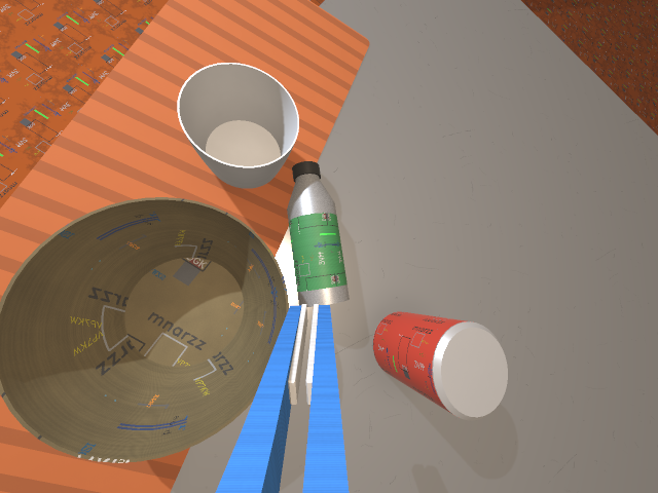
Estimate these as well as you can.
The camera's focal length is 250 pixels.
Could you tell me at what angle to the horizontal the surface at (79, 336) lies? 61 deg.
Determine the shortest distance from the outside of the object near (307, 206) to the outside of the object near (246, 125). 1 cm.
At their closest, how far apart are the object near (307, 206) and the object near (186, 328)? 3 cm.
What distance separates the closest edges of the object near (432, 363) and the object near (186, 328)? 11 cm.
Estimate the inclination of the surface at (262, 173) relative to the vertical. 6 deg.
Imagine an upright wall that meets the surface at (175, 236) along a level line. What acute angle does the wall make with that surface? 29 deg.
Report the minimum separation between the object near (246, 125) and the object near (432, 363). 20 cm.
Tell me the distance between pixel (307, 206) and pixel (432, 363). 17 cm.
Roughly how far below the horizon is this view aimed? 71 deg.
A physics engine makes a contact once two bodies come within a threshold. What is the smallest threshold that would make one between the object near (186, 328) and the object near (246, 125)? 4 cm.
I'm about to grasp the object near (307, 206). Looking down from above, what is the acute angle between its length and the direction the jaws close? 82 deg.
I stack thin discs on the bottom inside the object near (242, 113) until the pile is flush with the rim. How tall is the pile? 7 cm.
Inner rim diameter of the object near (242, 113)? 10 cm.
